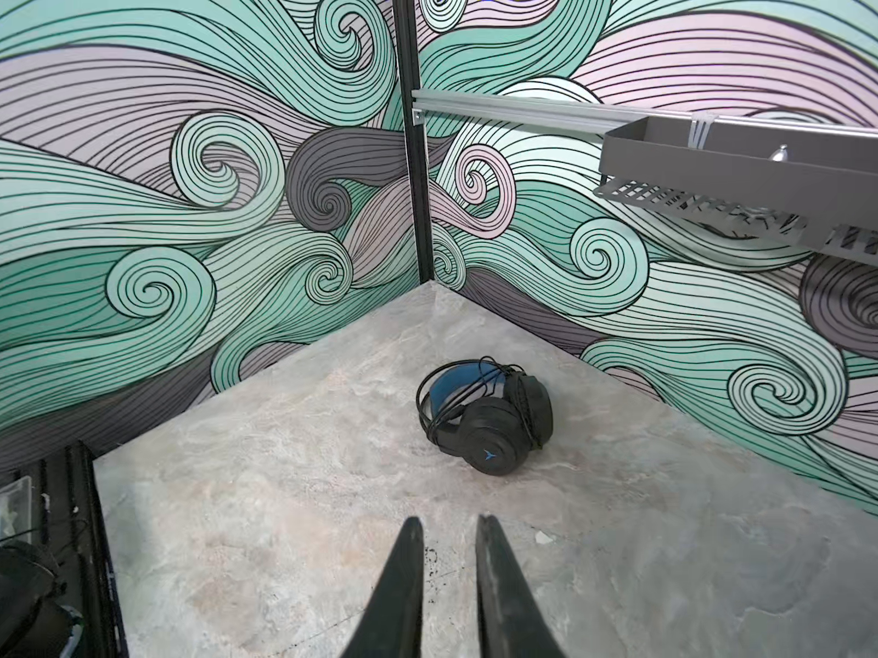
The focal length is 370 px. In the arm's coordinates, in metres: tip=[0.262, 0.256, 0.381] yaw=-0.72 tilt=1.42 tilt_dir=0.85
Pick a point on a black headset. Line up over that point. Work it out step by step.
Black headset: at (486, 418)
Where the gripper would land: below the image
Error right in the image ≈ 0.052 m
Error up in the image ≈ 0.279 m
Image right, in the arm's axes = (cos(yaw), sin(yaw)) = (cos(-0.72), sin(-0.72)) = (0.752, -0.659)
Image up, in the arm's axes = (-sin(yaw), cos(yaw)) = (0.659, 0.752)
Move = error right × image right + error up × image up = 0.052 × (0.752, -0.659) + 0.279 × (0.659, 0.752) = (0.223, 0.176) m
New position = tip + move = (0.262, 0.256) + (0.223, 0.176) = (0.485, 0.432) m
Length of the move = √(0.223² + 0.176²) = 0.284 m
Lined up to begin with (within 0.02 m)? 0.284 ≥ 0.02, so no
